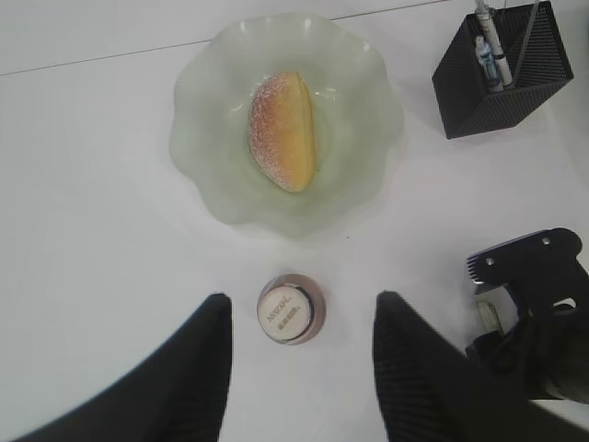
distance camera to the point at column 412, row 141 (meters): 0.472
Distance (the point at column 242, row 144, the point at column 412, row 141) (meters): 0.177
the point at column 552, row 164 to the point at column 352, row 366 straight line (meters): 0.283
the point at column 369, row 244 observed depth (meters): 0.452
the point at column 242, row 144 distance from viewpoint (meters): 0.471
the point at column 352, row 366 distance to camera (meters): 0.430
